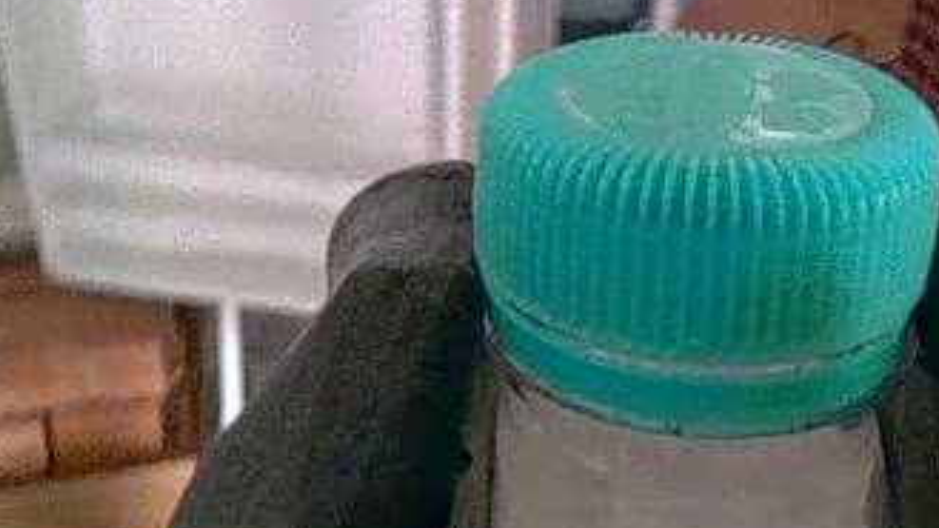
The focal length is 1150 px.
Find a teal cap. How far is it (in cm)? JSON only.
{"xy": [709, 209], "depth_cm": 6.4}
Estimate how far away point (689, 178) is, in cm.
6.4
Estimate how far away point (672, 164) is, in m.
0.06
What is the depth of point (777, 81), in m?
0.08
